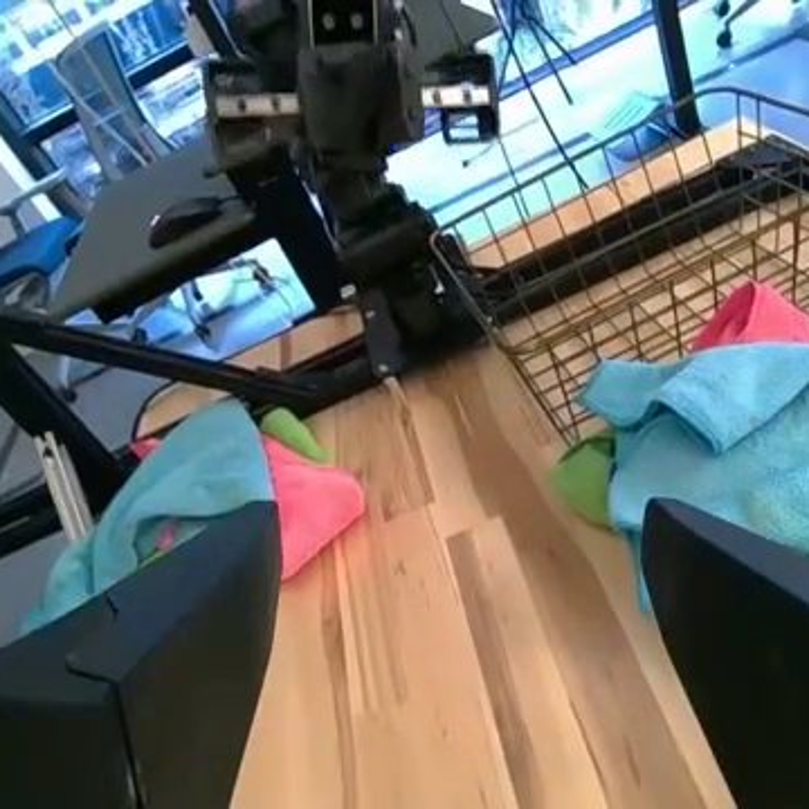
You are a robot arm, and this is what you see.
Distance from the fingertips to the light teal-blue microfiber towel seen at <756, 430>: 32.4 cm.
